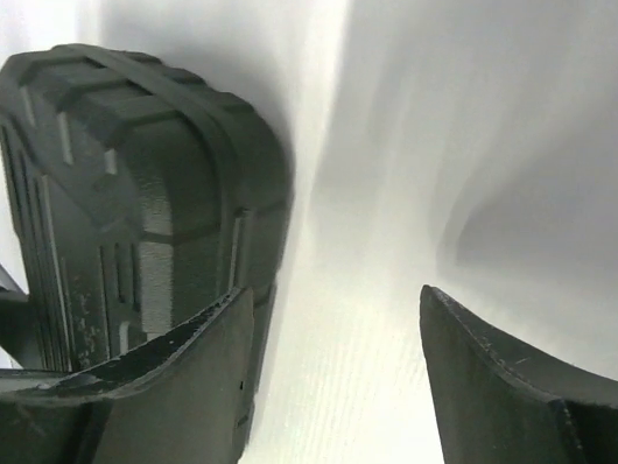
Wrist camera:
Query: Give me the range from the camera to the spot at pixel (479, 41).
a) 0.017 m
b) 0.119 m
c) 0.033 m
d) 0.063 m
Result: b
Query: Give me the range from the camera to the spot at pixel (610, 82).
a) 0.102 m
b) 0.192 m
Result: a
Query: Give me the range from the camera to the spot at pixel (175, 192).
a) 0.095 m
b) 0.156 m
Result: b
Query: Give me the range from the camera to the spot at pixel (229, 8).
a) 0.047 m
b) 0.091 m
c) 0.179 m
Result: c
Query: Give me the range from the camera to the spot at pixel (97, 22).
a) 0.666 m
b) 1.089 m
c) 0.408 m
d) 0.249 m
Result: d
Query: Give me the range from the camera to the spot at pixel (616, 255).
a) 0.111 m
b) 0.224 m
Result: a
